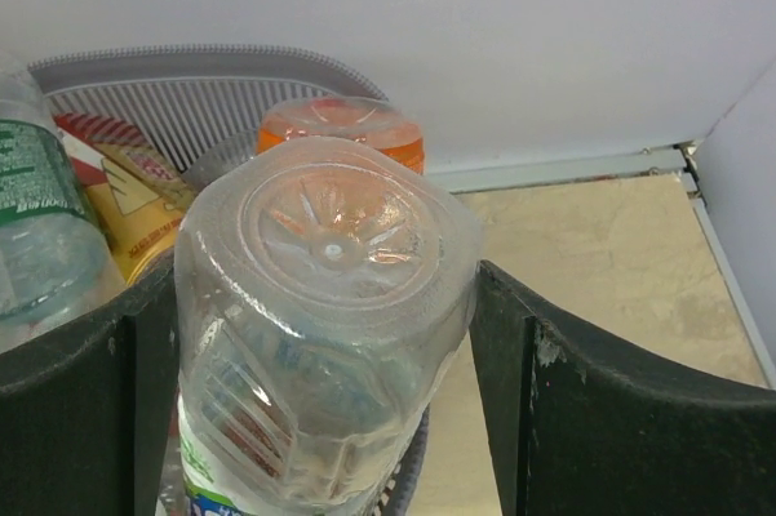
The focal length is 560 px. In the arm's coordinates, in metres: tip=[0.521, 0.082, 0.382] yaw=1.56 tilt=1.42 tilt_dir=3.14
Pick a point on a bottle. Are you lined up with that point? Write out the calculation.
Bottle: at (16, 270)
Where the gripper would land if it went straight down: (330, 273)
Gap right in the image ≈ -0.105 m
Gap up in the image ≈ 0.014 m
Image right, in the arm's axes = (cos(yaw), sin(yaw)) = (cos(1.56), sin(1.56)) = (0.011, 1.000)
Image up, in the arm's axes = (-sin(yaw), cos(yaw)) = (-1.000, 0.011)
Move = gap right × image right + gap up × image up = -0.105 × (0.011, 1.000) + 0.014 × (-1.000, 0.011) = (-0.015, -0.105) m
New position = tip + move = (0.521, 0.082) + (-0.015, -0.105) = (0.506, -0.023) m
Distance to move = √((-0.015)² + (-0.105)²) = 0.106 m
Lined up (within 0.02 m)? 0.106 ≥ 0.02, so no
